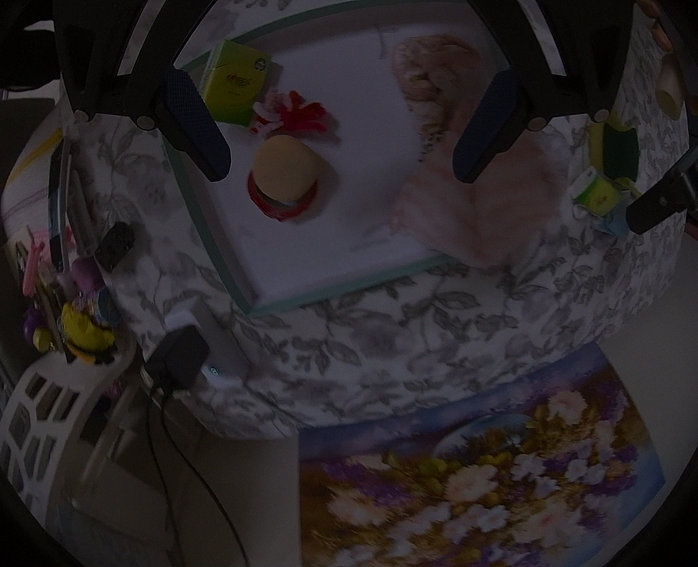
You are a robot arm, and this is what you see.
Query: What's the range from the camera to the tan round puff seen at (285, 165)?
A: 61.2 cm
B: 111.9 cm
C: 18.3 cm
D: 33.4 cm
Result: C
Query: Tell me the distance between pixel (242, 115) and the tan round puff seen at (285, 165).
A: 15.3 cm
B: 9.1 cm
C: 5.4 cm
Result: C
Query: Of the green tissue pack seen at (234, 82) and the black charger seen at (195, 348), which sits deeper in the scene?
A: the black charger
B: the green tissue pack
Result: A
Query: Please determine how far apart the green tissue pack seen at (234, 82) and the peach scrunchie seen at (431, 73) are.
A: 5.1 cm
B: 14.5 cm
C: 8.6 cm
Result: B
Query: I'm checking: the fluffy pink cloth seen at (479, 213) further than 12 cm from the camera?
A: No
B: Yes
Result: B
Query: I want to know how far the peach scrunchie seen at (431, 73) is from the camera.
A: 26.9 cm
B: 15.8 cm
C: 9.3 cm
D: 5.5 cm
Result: B
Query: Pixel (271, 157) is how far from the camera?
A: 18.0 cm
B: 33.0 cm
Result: A
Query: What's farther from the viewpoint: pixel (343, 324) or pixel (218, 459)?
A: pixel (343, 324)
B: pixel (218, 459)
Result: B
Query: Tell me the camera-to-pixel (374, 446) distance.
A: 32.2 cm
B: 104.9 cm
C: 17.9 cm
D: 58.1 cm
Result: A
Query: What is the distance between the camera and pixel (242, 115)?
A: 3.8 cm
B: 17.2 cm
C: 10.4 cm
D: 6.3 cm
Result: B
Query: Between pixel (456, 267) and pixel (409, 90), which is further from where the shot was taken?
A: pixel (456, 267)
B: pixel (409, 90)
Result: A
